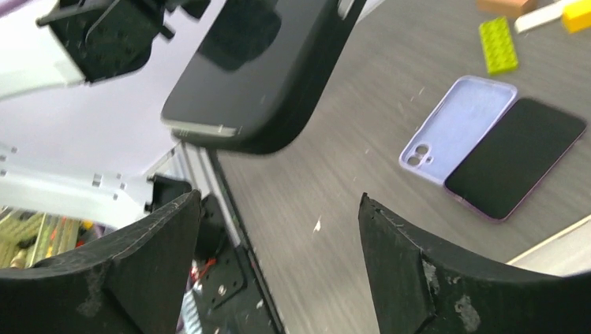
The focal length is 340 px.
Is the surface at (390, 113) more than 1200mm from where the picture was taken?
a: Yes
b: No

b

Could you check if the surface at (158, 84) is closer to the camera than 1000mm?
a: No
b: Yes

b

Can you measure the lilac empty case at (459, 128) to the dark bare phone at (516, 157)?
a: 78mm
b: 242mm
c: 137mm
d: 427mm

a

From this vantage point, how far off is the dark bare phone at (516, 157)?
a: 237mm
b: 373mm

b

What is the distance between the camera and the lilac empty case at (459, 128)?
a: 122mm
b: 230mm
c: 432mm
d: 812mm

c

In three-dimensional space, how far apart are the surface at (390, 113) and the surface at (529, 243)?
a: 421mm
b: 723mm
c: 245mm
d: 1241mm

c

